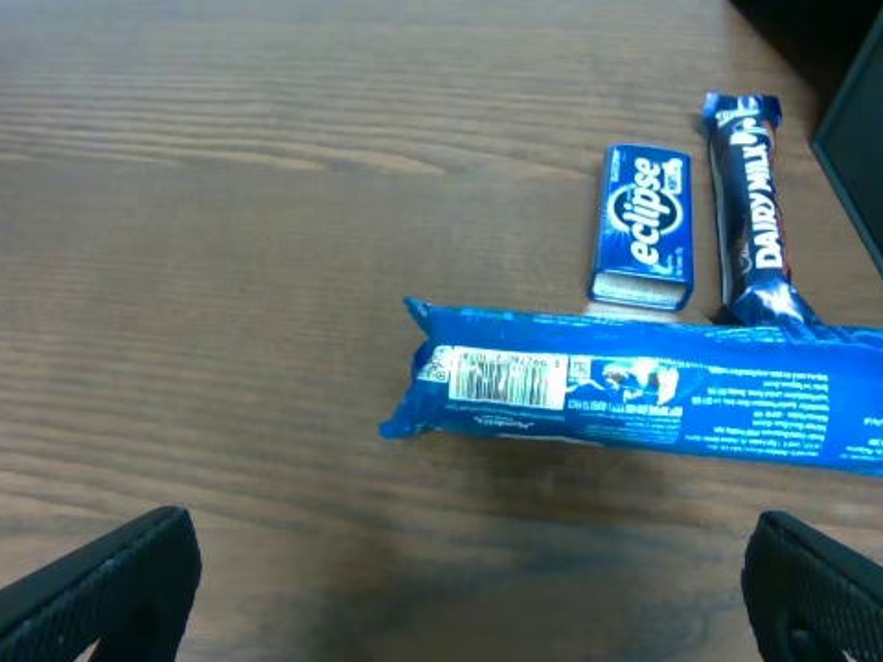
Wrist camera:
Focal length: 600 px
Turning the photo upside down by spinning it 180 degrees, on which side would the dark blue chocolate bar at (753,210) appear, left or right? left
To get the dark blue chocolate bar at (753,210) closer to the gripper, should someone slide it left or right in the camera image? left
